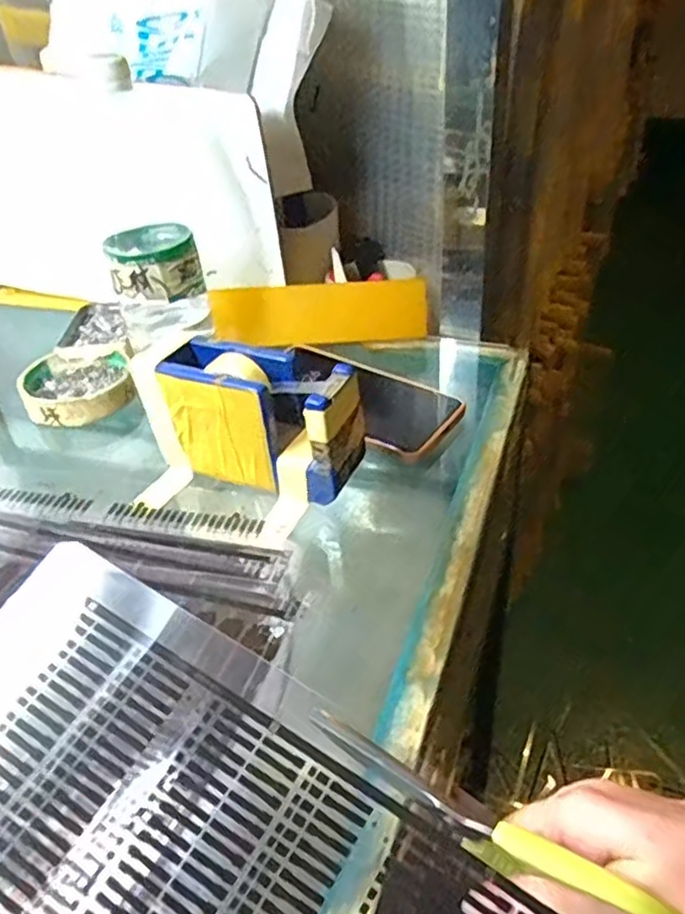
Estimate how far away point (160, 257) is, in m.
0.476
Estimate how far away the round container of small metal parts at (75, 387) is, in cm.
52.0
